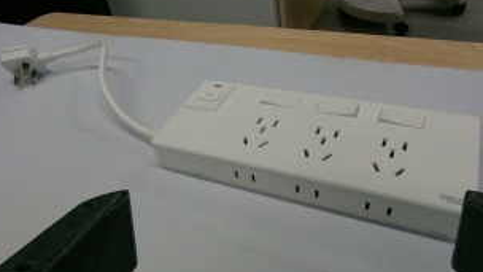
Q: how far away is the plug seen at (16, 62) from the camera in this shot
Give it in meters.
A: The camera is 0.376 m from the plug seen at (16, 62).
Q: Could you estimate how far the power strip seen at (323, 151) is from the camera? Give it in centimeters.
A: Maybe 22.2 cm.
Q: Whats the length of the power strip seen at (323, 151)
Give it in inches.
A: It comes to about 8.2 in.
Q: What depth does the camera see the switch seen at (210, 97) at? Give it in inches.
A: Approximately 10.9 in.
